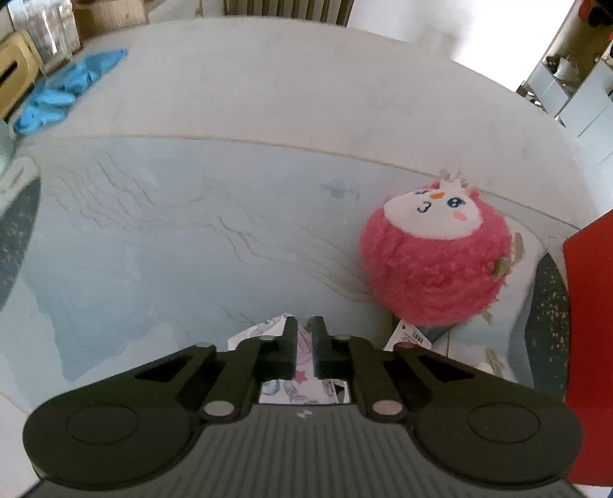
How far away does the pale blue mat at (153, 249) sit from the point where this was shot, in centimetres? 19.6 centimetres
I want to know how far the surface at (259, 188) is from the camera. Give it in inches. 8.8 inches
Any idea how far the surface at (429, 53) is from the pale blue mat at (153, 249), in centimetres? 48.3 centimetres
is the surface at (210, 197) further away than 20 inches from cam nope
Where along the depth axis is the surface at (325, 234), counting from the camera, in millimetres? 214 millimetres
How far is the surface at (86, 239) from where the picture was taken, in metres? 0.192 metres
